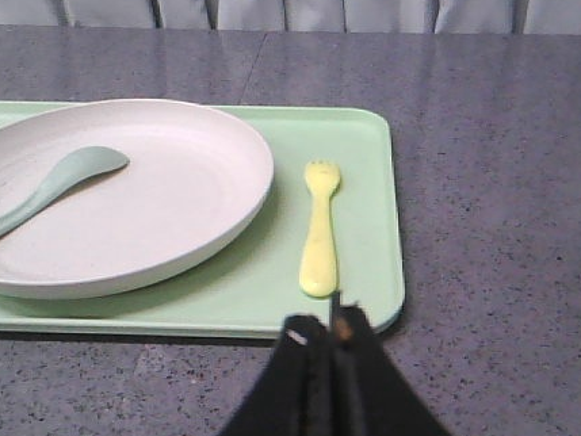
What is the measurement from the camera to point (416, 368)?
0.34m

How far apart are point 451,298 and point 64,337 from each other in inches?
8.39

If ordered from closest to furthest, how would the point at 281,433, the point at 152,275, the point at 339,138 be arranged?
the point at 281,433 → the point at 152,275 → the point at 339,138

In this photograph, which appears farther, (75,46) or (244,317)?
(75,46)

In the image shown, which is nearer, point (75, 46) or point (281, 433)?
point (281, 433)

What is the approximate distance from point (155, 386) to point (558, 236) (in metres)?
0.27

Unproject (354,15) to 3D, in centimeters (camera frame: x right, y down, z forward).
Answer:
(7.3, -23.2, 75.2)

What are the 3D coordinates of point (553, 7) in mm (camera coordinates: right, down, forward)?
(291, -233, 722)

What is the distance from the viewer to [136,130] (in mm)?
525

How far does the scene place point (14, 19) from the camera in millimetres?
794

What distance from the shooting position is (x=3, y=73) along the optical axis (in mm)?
656

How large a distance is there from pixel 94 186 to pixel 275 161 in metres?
0.13

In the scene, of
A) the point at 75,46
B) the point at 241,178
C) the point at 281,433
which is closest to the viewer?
the point at 281,433

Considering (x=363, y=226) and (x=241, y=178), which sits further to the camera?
(x=241, y=178)

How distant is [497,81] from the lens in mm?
628

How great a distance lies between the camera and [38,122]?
509 millimetres

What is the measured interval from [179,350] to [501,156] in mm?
295

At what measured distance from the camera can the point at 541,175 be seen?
488mm

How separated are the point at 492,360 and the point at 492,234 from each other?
0.11m

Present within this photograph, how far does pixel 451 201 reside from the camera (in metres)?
0.46

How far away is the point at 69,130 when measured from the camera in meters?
0.52

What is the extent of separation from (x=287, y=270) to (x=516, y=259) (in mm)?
141

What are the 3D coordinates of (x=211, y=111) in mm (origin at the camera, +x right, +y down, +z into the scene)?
(-60, -82, 510)
